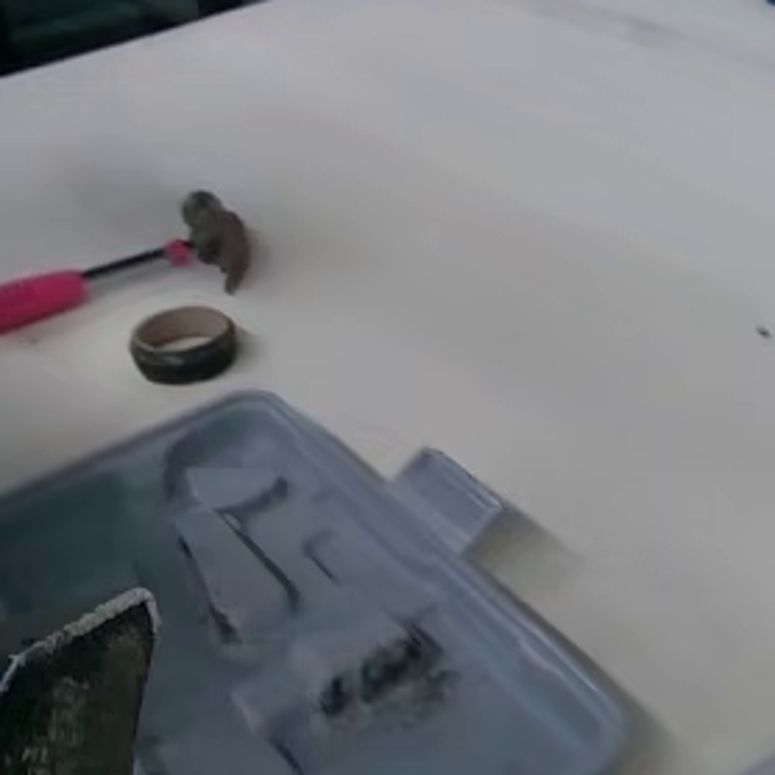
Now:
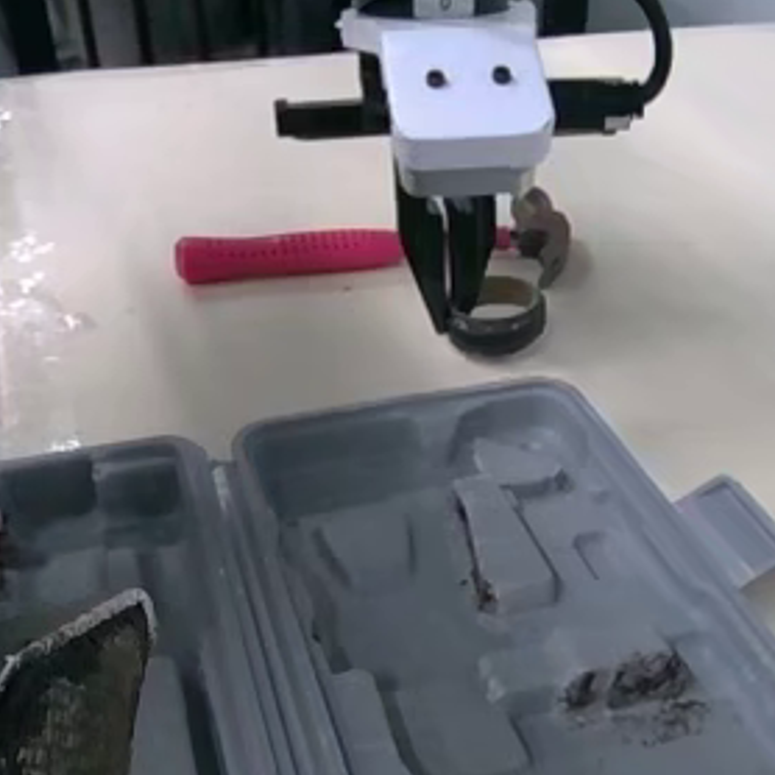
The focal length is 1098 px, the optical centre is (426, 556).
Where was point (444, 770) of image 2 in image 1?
out of view
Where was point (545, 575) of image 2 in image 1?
[278, 590]
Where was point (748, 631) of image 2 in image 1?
[476, 593]
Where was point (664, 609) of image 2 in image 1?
[401, 590]
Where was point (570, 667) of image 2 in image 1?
[318, 676]
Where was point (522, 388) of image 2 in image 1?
[222, 407]
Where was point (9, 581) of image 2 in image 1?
out of view
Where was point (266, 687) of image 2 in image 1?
out of view
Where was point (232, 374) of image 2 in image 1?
out of view
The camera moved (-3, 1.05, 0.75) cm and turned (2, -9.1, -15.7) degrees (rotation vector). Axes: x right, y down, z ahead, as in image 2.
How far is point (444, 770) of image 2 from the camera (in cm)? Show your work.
In image 1: out of view, so can't triangulate
Depth ≈ 26.9 cm
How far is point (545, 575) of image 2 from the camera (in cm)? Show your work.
In image 1: (278, 590)
Lens distortion: small
Corrected for the turn = (278, 590) rotated by (-2, 9.1, 15.7) degrees = (442, 610)
Disparity in x = 442 - 545 = -103 px
Pixels from centre = 442 - 426 = 16 px
Depth = (focal length · move right - pixels from centre · move ahead) / disparity = (1098 · (-3) - 16 · 0.75) / (-103) = (-3294 - 12) / (-103) = -3306 / (-103) = 32.1 cm
